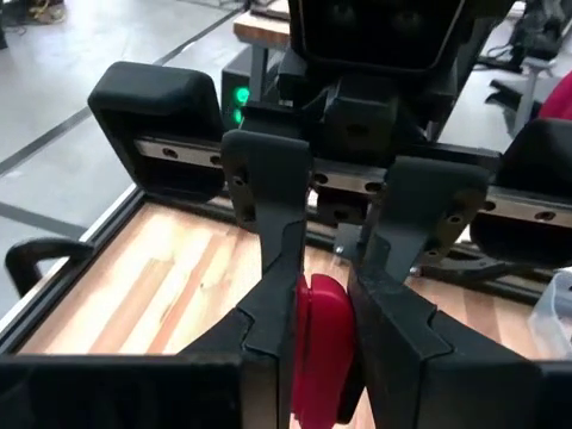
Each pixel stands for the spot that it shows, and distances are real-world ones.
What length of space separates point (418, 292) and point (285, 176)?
0.478m

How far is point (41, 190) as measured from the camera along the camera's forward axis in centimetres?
190.6

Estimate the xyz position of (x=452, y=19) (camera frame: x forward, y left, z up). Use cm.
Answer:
(11.2, -4.8, 5.7)

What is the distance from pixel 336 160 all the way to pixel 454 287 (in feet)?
1.612

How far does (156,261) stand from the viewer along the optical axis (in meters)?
0.526

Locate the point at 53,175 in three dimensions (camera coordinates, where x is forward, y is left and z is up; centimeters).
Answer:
(200.2, 121.0, 20.1)

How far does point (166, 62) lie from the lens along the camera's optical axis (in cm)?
329.6

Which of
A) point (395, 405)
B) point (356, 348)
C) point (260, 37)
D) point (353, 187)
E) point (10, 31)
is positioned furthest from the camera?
point (10, 31)

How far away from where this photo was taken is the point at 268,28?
146.0 centimetres

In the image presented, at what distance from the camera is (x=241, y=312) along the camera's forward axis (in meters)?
0.073

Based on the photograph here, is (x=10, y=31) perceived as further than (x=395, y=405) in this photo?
Yes

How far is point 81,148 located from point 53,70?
1.182 meters

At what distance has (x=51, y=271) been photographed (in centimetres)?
47.6

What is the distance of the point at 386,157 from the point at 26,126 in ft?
9.077

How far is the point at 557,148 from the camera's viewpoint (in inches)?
4.49

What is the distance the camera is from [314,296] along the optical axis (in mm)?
92

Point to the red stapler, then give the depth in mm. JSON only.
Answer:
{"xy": [323, 350], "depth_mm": 96}

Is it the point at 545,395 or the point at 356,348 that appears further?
the point at 356,348
